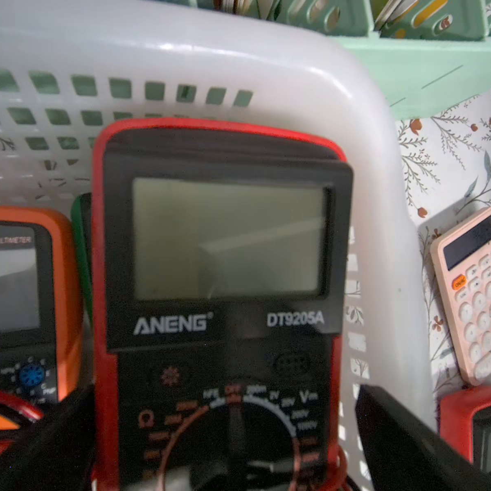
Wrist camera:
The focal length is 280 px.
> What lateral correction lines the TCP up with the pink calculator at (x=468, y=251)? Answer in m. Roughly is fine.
Maybe 0.22 m to the right.
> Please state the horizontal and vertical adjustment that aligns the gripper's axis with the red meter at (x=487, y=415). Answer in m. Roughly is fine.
In the gripper's frame, pointing the fingers straight at the red meter at (x=487, y=415) calls for a shift of 0.22 m to the right and 0.13 m down.
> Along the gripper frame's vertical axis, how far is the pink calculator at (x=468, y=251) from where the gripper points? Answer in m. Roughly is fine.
The up/down move of the end effector in its own frame that lines it up with the pink calculator at (x=468, y=251) is 0.03 m down.
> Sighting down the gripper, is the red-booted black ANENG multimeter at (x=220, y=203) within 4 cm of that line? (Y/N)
N
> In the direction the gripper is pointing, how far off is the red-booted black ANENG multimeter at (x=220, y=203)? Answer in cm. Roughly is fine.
The red-booted black ANENG multimeter at (x=220, y=203) is 1 cm ahead.
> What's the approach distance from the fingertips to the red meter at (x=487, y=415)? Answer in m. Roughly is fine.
0.08 m along the approach axis.
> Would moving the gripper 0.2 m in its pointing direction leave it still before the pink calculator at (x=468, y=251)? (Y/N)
N
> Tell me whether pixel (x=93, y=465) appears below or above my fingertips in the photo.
Pixel (x=93, y=465) appears below the fingertips in the photo.
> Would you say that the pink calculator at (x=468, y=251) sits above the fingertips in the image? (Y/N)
Y.
